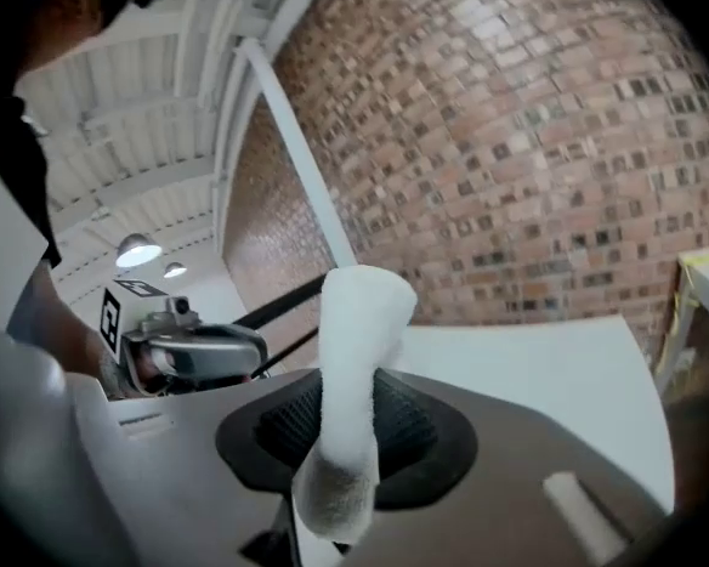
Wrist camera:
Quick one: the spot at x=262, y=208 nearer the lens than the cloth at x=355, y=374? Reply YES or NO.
NO
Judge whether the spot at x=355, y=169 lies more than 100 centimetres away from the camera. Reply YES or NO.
NO
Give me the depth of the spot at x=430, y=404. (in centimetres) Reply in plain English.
The estimated depth of the spot at x=430, y=404 from the camera is 6.5 centimetres.
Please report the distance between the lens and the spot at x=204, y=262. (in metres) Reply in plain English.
The spot at x=204, y=262 has a depth from the camera of 4.106 metres.
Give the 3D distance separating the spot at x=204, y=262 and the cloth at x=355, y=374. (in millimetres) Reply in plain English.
The distance of the spot at x=204, y=262 from the cloth at x=355, y=374 is about 5744 millimetres.
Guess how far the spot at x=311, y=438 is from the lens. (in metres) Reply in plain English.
The distance between the lens and the spot at x=311, y=438 is 0.090 metres.
